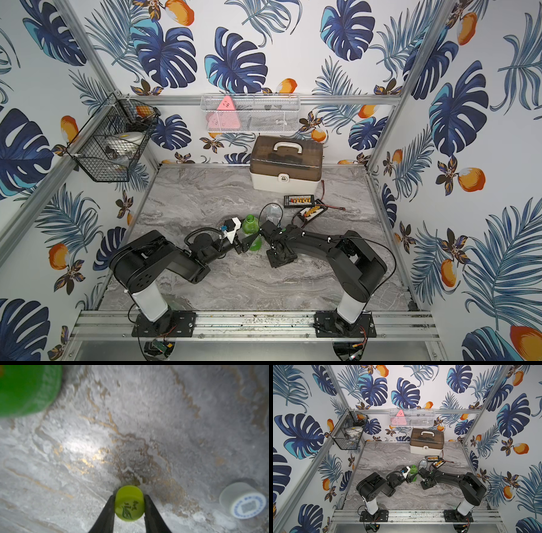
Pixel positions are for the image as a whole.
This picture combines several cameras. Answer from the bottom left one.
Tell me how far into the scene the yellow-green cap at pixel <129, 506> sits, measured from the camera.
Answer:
The estimated depth of the yellow-green cap at pixel <129, 506> from the camera is 3.2 inches.
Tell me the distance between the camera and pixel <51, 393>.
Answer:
Pixel <51, 393> has a depth from the camera of 2.5 inches.
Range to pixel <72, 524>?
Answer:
Relative to the camera, pixel <72, 524> sits at a depth of 4.4 inches.
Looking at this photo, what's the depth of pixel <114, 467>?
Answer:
Measured from the camera, pixel <114, 467> is 3.4 inches away.
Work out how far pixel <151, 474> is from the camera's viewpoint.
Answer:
The depth of pixel <151, 474> is 3.5 inches.
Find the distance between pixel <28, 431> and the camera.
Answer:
The camera is separated from pixel <28, 431> by 3.0 inches.
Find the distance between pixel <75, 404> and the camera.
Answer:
The distance between the camera and pixel <75, 404> comes out to 2.8 inches.
